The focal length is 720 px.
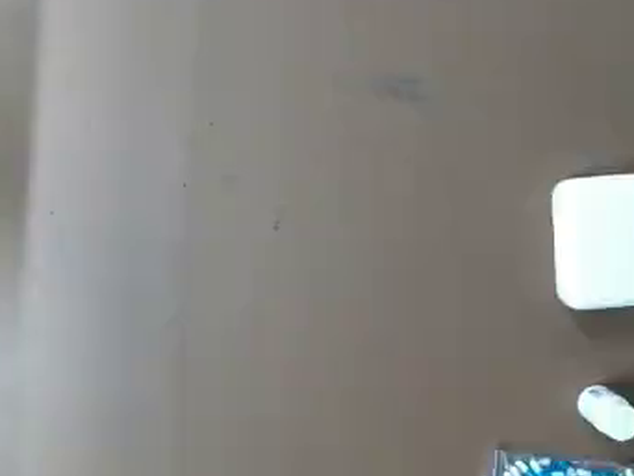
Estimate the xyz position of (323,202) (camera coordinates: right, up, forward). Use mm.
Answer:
(5, 29, 613)

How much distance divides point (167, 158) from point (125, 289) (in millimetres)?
119

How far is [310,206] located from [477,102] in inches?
6.49

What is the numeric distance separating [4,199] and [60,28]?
0.496 feet

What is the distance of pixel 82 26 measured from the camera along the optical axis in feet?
1.98

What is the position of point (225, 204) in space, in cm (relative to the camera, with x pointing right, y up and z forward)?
(-7.8, 2.8, 61.3)

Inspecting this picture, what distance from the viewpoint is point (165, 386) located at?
0.62 m

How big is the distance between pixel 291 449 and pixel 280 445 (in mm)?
10

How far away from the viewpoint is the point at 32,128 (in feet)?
1.99

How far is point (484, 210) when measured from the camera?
0.61m

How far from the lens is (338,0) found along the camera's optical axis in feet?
1.98

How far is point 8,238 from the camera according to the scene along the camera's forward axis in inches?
24.16

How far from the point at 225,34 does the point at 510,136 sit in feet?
0.83

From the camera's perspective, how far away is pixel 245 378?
2.041ft

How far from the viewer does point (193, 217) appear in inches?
24.15

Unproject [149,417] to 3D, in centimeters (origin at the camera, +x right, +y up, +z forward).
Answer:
(-14.8, -15.9, 62.4)

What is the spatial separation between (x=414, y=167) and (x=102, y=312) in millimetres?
295

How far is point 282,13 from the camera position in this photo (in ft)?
1.98
